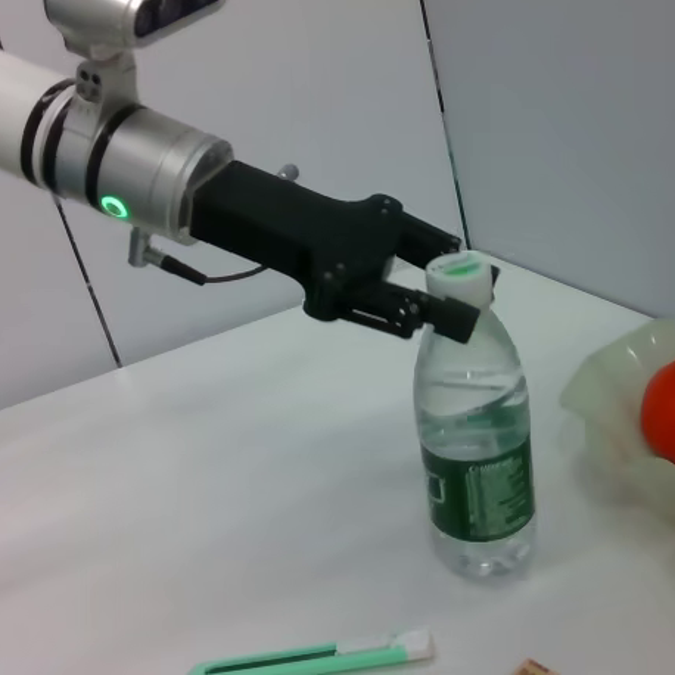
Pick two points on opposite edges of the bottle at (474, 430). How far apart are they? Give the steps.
Physical span ≈ 18.2 cm
Opposite edges: (455, 254), (490, 575)
Apparent span = √((490 − 455)² + (575 − 254)²) = 323 px
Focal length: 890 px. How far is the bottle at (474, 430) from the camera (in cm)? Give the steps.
Depth = focal length × physical span ÷ apparent span = 890 × 18.2 ÷ 323 = 50.1 cm
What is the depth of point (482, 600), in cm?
48.0
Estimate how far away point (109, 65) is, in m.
0.40
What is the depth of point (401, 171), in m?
0.98
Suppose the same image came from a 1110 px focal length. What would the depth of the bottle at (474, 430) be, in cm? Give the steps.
Depth = focal length × physical span ÷ apparent span = 1110 × 18.2 ÷ 323 = 62.5 cm
